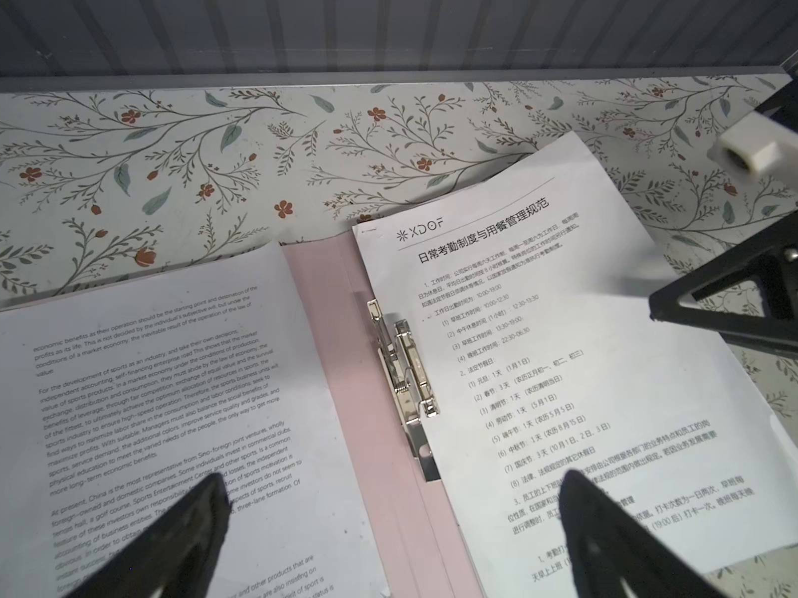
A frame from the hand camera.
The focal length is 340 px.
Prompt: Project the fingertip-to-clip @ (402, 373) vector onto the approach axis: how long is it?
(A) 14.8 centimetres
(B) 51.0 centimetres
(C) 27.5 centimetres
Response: A

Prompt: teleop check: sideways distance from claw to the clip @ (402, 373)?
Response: 1.0 centimetres right.

